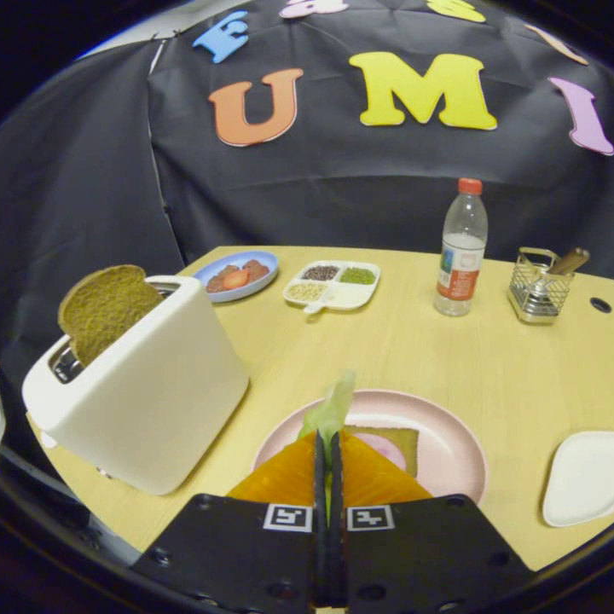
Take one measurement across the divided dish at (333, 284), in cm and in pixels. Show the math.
Real size ~ 17.3 cm
Edges: (283, 290), (378, 281)
Size in pixels = sqrt((378 - 283)**2 + (290 - 281)**2) = 95 px
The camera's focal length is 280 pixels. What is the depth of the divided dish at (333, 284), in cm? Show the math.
Depth = focal length * real size / size in pixels = 280 * 17.3 / 95 = 51.0 cm
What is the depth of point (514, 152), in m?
0.48
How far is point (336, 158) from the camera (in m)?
0.64
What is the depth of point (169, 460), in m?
0.18
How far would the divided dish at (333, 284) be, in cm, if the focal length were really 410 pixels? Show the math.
Depth = focal length * real size / size in pixels = 410 * 17.3 / 95 = 74.7 cm
